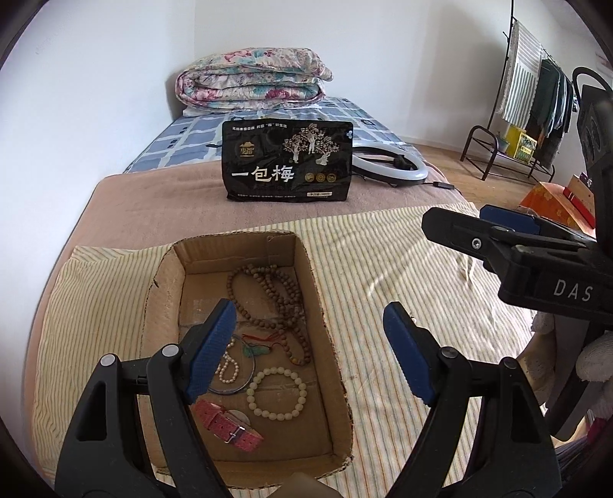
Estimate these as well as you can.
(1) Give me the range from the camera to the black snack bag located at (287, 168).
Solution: about 413 mm
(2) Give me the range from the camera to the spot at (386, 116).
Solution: about 1588 mm
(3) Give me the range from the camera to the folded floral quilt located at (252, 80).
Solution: about 896 mm
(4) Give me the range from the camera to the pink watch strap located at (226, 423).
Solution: about 133 mm
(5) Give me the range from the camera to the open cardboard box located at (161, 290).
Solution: about 229 mm
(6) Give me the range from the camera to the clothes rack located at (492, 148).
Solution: about 1362 mm
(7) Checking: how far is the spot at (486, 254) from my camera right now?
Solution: about 84 mm
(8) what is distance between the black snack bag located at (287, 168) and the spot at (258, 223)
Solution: about 114 mm
